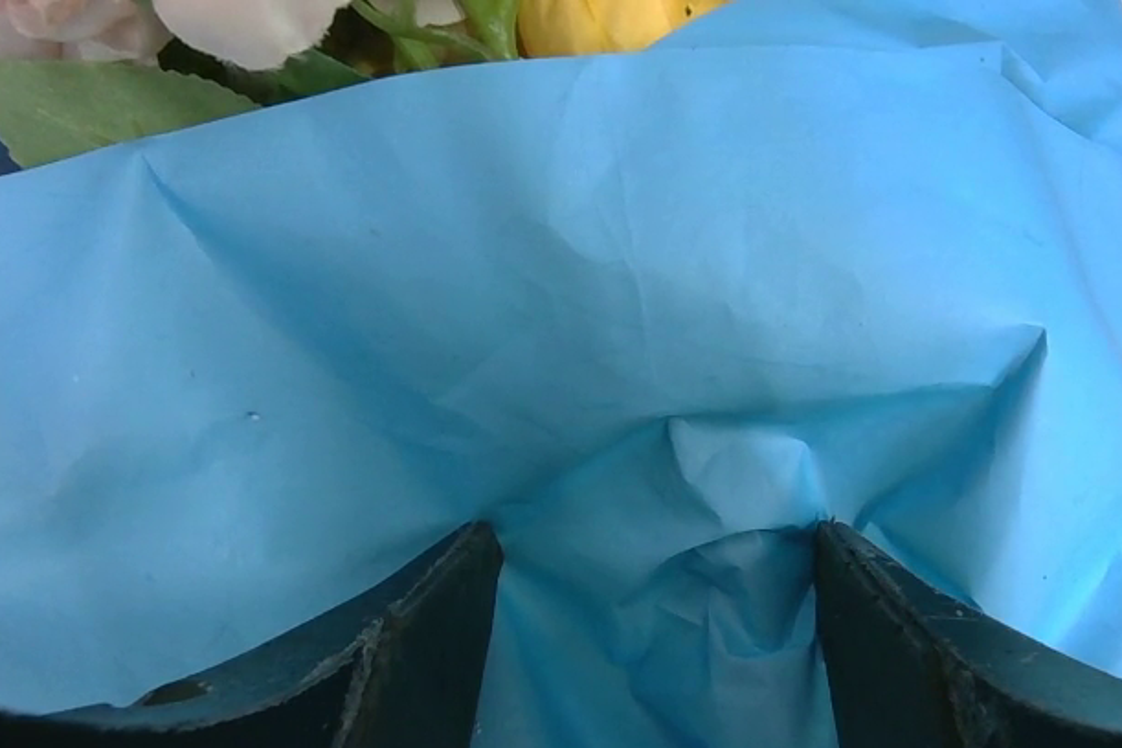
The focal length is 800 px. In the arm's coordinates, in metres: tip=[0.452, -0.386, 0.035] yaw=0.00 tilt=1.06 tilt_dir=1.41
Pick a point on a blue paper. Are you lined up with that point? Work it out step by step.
Blue paper: at (693, 294)
Where the gripper would land, going straight down: (650, 544)
Offset right in the image ≈ -0.005 m (measured in the arm's xy plane; from this camera angle, the point appears right of the landing spot)
Offset up in the image ≈ 0.035 m
Image right, in the arm's axes = (cos(yaw), sin(yaw)) = (cos(0.00), sin(0.00)) = (1.000, 0.000)
Image up, in the arm's axes = (-sin(yaw), cos(yaw)) = (0.000, 1.000)
Move = offset right × image right + offset up × image up = -0.005 × (1.000, 0.000) + 0.035 × (0.000, 1.000) = (-0.005, 0.035) m
Target = tip + move = (0.452, -0.386) + (-0.005, 0.035) = (0.447, -0.351) m
Distance to move = √((-0.005)² + 0.035²) = 0.035 m
Lined up (within 0.02 m)? 0.035 ≥ 0.02, so no
